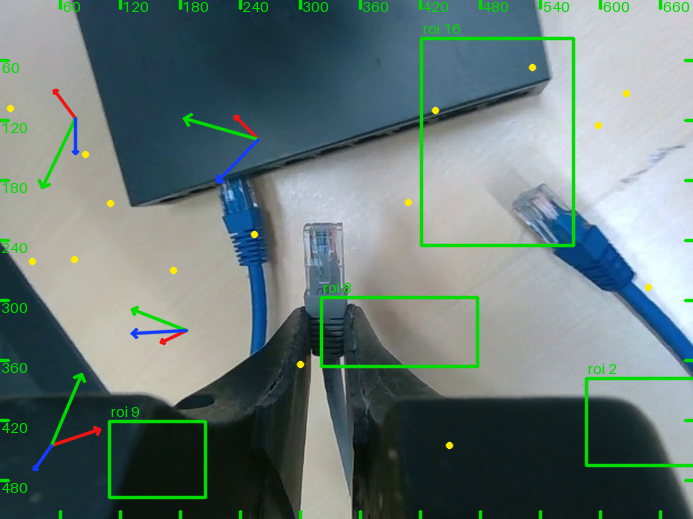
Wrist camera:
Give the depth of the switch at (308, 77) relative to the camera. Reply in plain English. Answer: It's about 156 mm away.
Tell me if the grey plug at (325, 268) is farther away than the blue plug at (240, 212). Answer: No
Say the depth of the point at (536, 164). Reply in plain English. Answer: Its depth is about 160 mm.
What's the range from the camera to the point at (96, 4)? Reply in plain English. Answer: The camera is 178 mm from the point at (96, 4).
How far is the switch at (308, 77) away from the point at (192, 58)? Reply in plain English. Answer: About 48 mm apart.
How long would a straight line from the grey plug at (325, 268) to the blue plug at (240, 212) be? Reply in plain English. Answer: About 59 mm apart.
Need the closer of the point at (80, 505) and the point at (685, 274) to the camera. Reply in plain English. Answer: The point at (80, 505) is closest.
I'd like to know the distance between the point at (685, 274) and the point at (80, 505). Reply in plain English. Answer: Approximately 182 mm.
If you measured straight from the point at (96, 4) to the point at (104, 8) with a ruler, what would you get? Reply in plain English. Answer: approx 5 mm
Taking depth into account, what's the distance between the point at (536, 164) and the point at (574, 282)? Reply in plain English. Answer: Roughly 45 mm in a straight line.
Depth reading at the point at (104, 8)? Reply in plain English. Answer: Estimated at 177 mm.
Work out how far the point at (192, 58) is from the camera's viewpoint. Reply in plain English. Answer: I'd estimate 168 mm.
